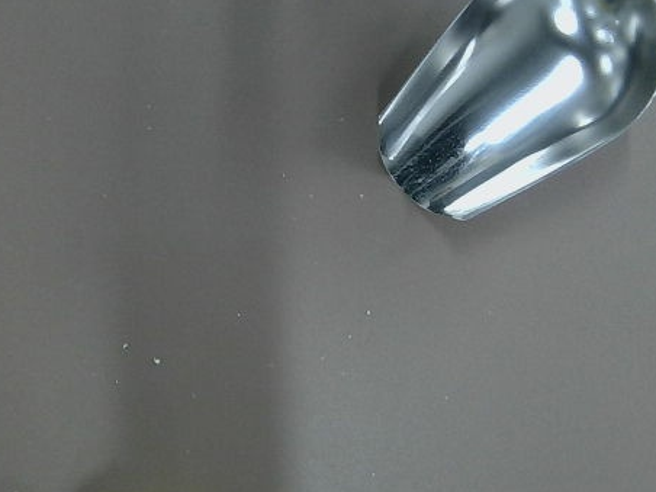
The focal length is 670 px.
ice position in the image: Not visible.
scoop (x, y): (526, 82)
